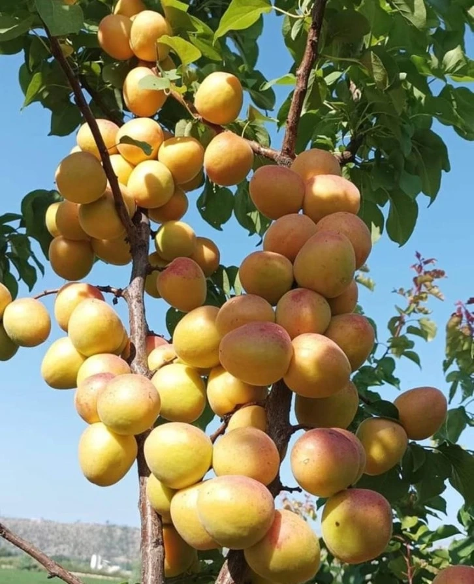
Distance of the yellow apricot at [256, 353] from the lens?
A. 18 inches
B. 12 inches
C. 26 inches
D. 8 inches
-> C. 26 inches
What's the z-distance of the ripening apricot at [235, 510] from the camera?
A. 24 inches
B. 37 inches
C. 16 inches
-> A. 24 inches
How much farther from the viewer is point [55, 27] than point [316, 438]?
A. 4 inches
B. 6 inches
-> B. 6 inches
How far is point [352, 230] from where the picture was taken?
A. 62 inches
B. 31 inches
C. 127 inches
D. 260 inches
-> B. 31 inches
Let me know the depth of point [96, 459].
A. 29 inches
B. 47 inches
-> A. 29 inches
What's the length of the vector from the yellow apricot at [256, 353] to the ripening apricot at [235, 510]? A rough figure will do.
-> 4 inches
